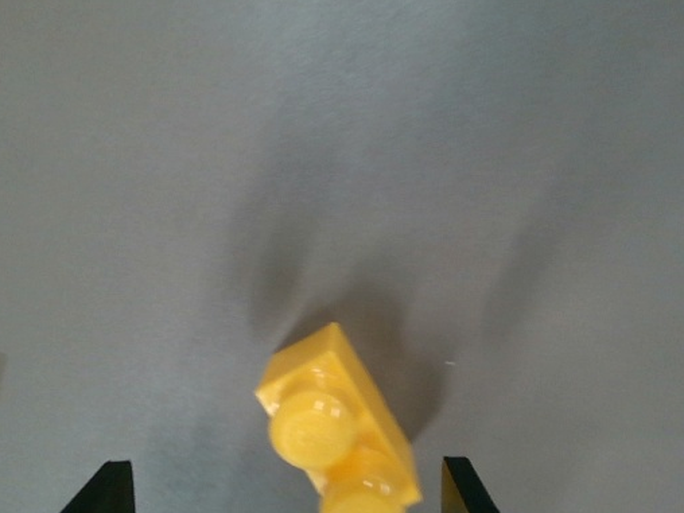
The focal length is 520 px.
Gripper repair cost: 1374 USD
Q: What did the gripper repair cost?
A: The gripper repair cost 1374 USD.
Q: How far is it from pixel (630,269) over to pixel (537,103), in inches?
A: 2.9
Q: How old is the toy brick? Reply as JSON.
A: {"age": null, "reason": "can't tell from the photo"}
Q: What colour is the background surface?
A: The surface is grey.
Q: What's the front-to-back distance from the yellow block near (338,450) to pixel (663,399), relative to the camera, in inches?
A: 1.9
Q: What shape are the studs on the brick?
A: Round, like short cylinders
Q: I need to know if pixel (346,379) is closer than 3 in to the camera. True or false?
A: False
Q: what is distance of pixel (537,103) to the camera
(Unit: inches)
A: 7.7
